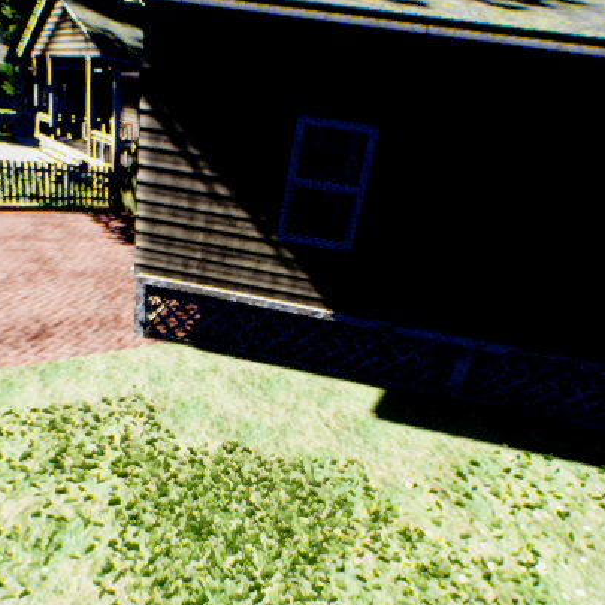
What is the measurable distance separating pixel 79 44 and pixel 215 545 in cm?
1955

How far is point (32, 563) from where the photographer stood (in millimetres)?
3377

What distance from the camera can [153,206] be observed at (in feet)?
22.5

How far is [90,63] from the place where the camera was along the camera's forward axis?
17.3 metres

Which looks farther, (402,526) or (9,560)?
(402,526)

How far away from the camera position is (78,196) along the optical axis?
1679 centimetres

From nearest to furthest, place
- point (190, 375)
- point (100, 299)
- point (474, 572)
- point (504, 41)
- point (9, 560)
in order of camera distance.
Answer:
1. point (9, 560)
2. point (474, 572)
3. point (504, 41)
4. point (190, 375)
5. point (100, 299)

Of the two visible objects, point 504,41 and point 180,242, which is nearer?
point 504,41

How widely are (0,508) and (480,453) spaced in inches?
222

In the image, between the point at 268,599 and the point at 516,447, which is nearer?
the point at 268,599

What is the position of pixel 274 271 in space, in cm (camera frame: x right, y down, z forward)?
(-46, -42, 707)

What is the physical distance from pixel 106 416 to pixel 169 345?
2.17 metres

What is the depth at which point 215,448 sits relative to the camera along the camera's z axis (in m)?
5.32

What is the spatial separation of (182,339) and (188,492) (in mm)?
3385

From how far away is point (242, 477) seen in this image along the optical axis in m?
4.93

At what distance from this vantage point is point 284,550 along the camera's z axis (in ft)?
13.7

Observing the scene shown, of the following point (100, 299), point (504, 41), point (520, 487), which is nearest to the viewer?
point (504, 41)

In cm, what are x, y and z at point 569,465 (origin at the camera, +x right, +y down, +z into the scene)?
(343, 218, 660)

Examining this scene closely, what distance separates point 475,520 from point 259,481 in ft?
7.71

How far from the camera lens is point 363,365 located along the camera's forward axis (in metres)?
7.56

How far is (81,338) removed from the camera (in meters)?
7.09

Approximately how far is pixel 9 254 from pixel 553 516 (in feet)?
35.5

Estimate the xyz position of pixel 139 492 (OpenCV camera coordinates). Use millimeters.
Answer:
(-1619, 1885, 4376)
